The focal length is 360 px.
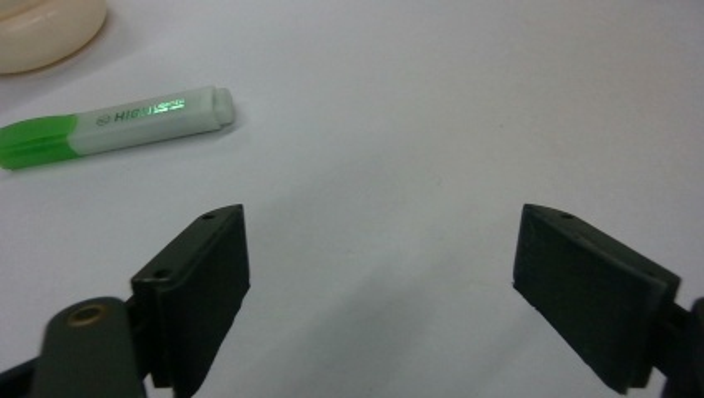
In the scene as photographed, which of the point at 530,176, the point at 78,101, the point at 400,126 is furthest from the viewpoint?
the point at 78,101

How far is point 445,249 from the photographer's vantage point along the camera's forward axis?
0.565ft

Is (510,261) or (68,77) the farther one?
(68,77)

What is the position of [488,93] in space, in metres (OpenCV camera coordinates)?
(0.087, -0.067, 0.227)

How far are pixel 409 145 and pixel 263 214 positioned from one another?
9.1 centimetres

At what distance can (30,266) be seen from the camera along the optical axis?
0.595 ft

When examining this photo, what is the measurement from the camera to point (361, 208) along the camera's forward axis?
188 mm

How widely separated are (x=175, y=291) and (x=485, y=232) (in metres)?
0.147

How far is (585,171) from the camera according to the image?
0.191 m

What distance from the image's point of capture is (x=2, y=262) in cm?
18.4

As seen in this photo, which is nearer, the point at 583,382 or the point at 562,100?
the point at 583,382

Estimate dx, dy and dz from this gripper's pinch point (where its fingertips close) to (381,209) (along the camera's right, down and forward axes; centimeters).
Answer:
(0.5, -0.2, 7.3)

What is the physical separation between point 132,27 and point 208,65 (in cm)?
9.6

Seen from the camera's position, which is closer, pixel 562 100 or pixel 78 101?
pixel 562 100

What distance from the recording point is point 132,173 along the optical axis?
0.210 meters

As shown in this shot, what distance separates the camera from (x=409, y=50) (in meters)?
0.256

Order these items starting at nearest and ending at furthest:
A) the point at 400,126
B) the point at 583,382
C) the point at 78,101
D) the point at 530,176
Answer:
the point at 583,382
the point at 530,176
the point at 400,126
the point at 78,101

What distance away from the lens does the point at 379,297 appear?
162 mm

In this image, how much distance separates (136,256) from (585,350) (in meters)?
0.190

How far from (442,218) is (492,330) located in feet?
0.186

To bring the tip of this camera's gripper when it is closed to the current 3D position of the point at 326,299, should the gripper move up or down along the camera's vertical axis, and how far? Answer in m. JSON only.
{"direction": "down", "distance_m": 0.038}

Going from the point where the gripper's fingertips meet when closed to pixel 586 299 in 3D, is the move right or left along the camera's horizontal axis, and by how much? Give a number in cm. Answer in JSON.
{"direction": "right", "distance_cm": 4.0}

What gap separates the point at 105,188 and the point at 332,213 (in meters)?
0.134

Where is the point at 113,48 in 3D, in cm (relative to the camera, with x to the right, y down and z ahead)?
(-18.8, -11.9, 28.1)

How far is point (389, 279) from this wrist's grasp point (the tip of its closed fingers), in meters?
0.061

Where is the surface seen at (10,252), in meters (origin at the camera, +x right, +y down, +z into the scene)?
(-0.178, 0.028, 0.187)

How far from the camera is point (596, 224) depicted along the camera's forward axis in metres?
0.174
